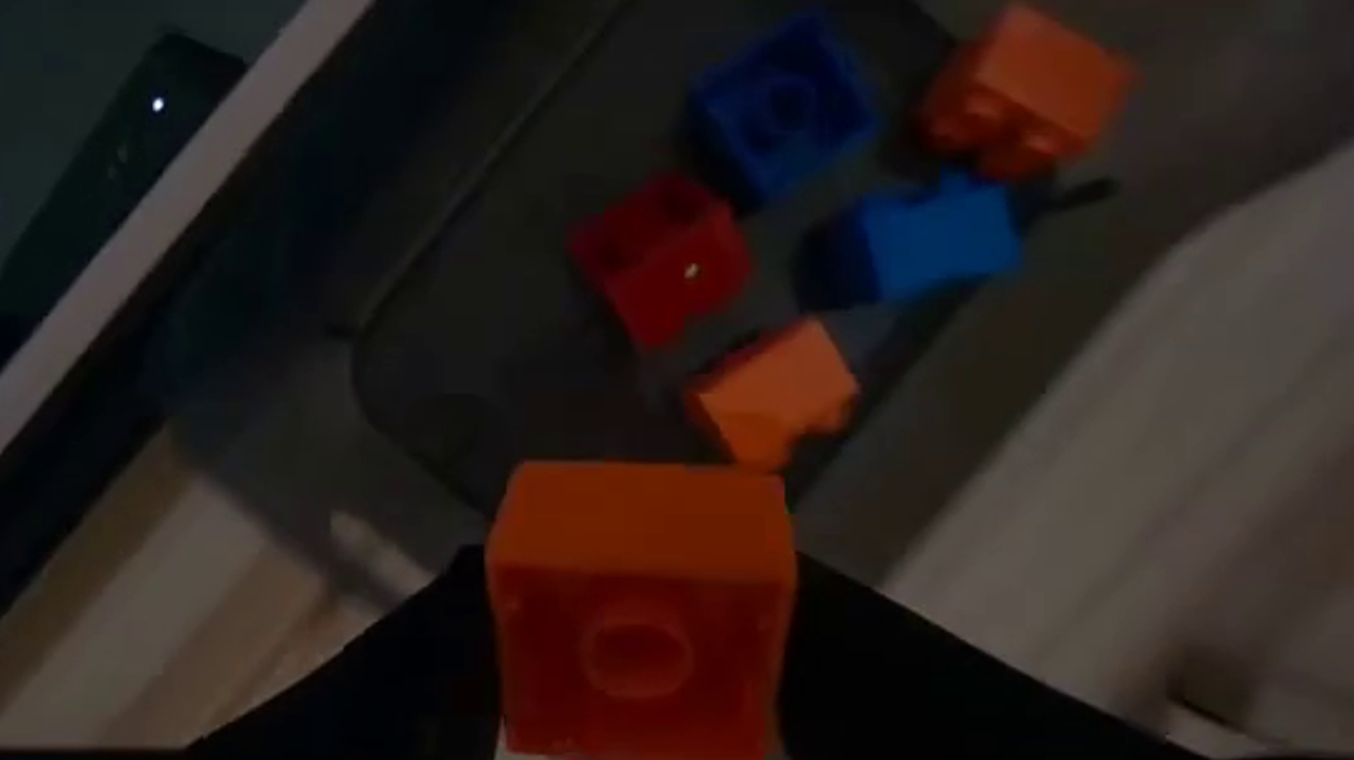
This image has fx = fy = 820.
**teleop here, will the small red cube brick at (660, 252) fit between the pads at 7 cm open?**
yes

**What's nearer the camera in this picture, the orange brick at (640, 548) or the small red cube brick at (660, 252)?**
The orange brick is nearer the lens.

